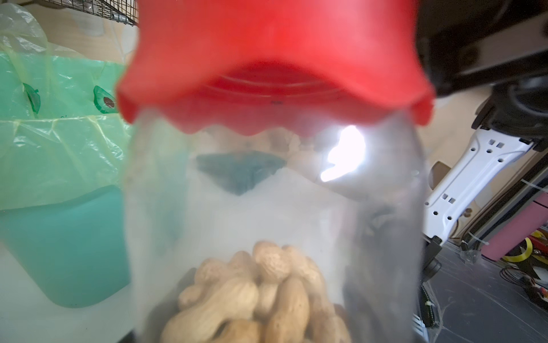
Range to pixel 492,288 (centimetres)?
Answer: 46.7 centimetres
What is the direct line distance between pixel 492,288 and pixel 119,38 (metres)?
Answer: 1.109 metres
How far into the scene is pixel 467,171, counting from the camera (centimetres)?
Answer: 31.0 centimetres
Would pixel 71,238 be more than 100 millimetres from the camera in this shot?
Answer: yes
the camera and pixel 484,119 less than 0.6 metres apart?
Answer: yes
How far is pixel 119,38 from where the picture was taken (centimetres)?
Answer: 49.5 centimetres
